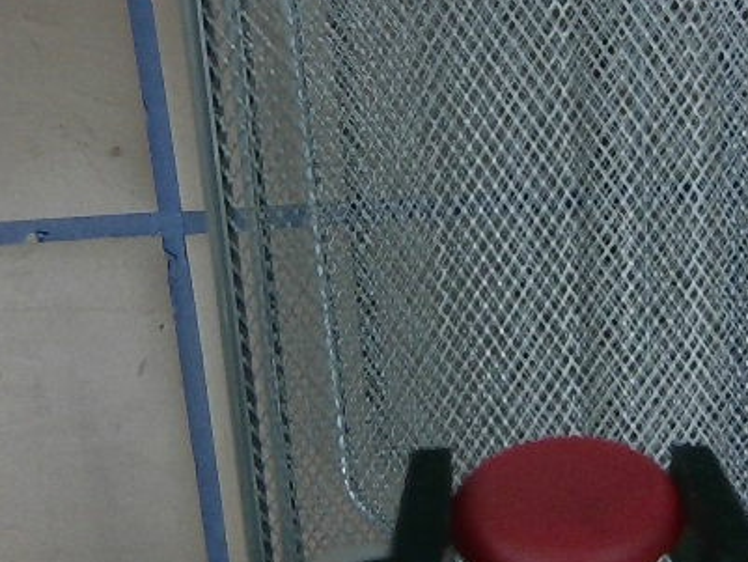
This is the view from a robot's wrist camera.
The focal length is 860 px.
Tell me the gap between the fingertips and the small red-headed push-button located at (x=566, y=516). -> 2.8 cm
